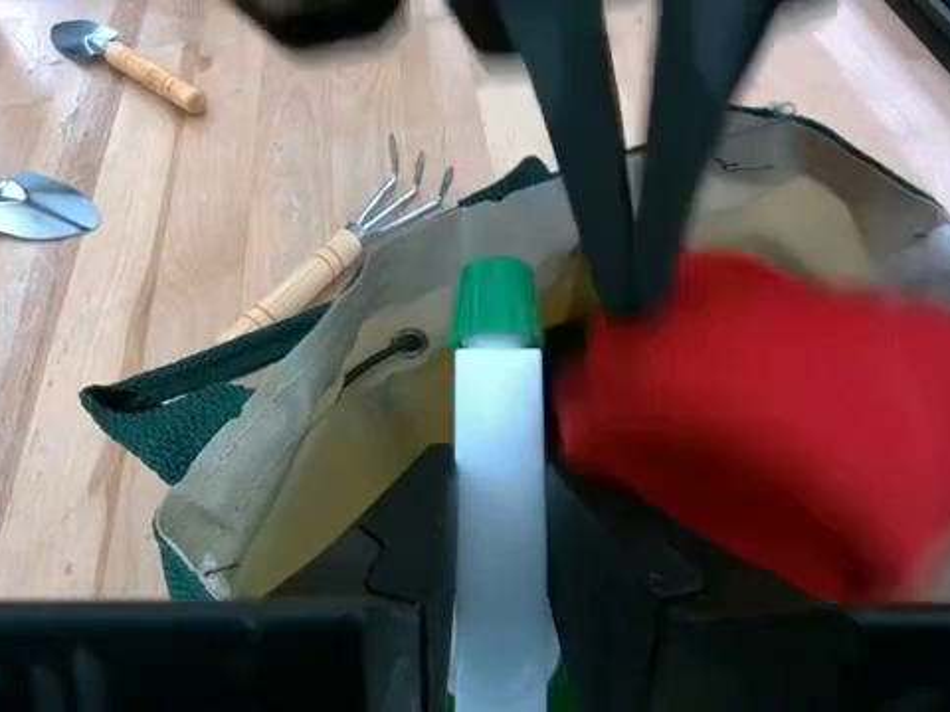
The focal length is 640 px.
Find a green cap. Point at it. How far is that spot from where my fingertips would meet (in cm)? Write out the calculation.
Where the fingertips would meet: pixel (488, 467), depth ≈ 10.9 cm
Green cap: pixel (497, 313), depth ≈ 10.4 cm
Ahead = object depth − fingertip depth = 10.4 − 10.9 = -0.5 cm
Right of the fingertips ≈ 0.1 cm
Down from the fingertips ≈ -2.6 cm
Distance = √(ahead² + right² + down²) = √((-0.5)² + 0.1² + (-2.6)²) = 2.6 cm
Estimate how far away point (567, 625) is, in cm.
8.6
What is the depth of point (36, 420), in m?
0.298
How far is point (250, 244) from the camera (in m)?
0.351
